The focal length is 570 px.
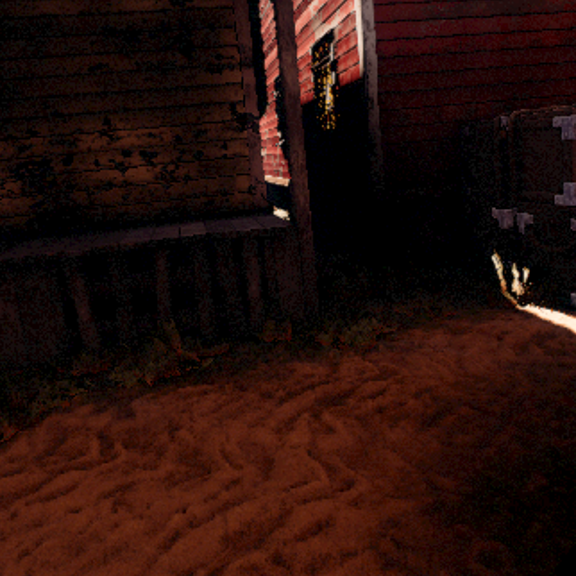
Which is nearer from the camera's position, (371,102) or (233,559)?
(233,559)

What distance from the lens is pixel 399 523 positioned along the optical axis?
263 cm

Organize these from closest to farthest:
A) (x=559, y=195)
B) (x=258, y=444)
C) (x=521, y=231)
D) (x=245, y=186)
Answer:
1. (x=258, y=444)
2. (x=559, y=195)
3. (x=521, y=231)
4. (x=245, y=186)

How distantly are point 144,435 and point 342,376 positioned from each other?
1.44 m

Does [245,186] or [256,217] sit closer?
[256,217]

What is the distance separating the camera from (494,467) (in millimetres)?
2972

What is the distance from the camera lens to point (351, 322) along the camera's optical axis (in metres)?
5.31

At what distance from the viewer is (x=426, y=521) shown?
8.58 feet

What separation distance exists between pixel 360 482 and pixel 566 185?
137 inches

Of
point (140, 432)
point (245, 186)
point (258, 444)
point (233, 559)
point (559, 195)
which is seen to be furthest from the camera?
point (245, 186)

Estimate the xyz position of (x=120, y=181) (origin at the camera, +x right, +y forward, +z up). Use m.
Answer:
(-1.95, 6.60, 1.26)

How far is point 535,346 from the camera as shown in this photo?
443cm

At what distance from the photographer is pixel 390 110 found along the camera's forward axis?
23.3ft

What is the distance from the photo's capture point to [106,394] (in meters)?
4.35

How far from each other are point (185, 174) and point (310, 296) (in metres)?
2.43

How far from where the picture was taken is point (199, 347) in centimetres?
504

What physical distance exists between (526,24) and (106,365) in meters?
6.60

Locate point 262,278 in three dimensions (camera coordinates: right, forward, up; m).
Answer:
(-0.24, 5.24, 0.11)

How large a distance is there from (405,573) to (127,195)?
539cm

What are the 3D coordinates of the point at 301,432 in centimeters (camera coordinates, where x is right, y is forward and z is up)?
(8, 346, -83)

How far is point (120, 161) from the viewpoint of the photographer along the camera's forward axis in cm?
656

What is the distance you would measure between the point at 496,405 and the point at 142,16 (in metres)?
5.49
